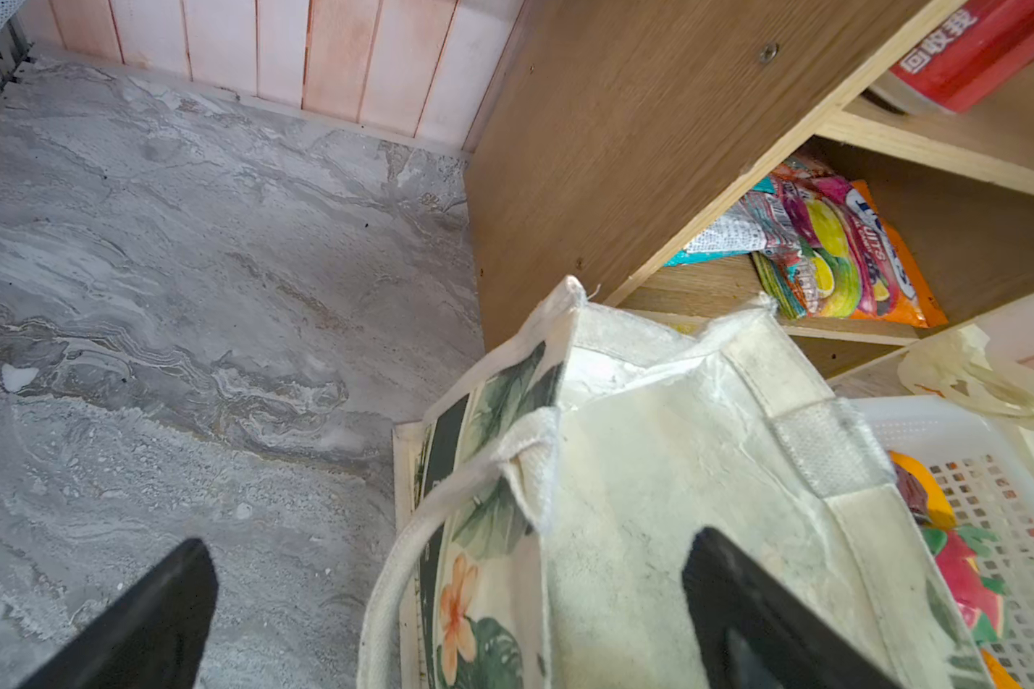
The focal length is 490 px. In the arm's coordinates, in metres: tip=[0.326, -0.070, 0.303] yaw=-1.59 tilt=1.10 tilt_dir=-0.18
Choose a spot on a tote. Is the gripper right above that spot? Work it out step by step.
Tote: pixel (619, 434)
Spot straight below the gripper: (313, 621)
Error right in the image: about 0.116 m
Error up in the image: about 0.062 m
Image right, in the arm's axes = (cos(yaw), sin(yaw)) = (cos(-1.59), sin(-1.59)) = (-0.019, -1.000)
Image up, in the arm's axes = (-sin(yaw), cos(yaw)) = (1.000, -0.019)
Move = error right * image right + error up * image up = 0.116 * (-0.019, -1.000) + 0.062 * (1.000, -0.019) = (0.060, -0.117) m
Target = tip + move = (0.326, -0.070) + (0.060, -0.117) = (0.386, -0.187) m
Length of the move = sqrt(0.060^2 + (-0.117)^2) = 0.131 m
Lined up (within 0.02 m)? 0.131 >= 0.02, so no
